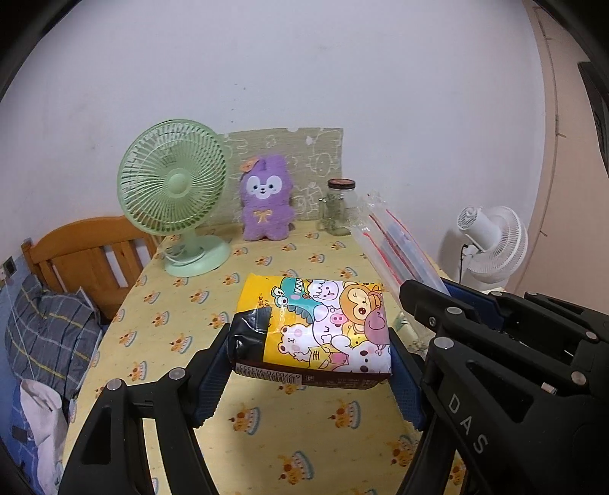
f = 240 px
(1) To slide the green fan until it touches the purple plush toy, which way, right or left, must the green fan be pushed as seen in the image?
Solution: right
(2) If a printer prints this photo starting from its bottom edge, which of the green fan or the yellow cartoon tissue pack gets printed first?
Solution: the yellow cartoon tissue pack
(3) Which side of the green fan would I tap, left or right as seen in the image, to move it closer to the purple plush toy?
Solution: left
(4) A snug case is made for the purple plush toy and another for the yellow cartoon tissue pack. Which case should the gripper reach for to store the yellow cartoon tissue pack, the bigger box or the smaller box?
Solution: the smaller box
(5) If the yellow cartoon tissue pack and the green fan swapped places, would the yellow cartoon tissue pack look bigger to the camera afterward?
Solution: no
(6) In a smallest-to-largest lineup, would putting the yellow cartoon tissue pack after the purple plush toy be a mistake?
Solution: yes
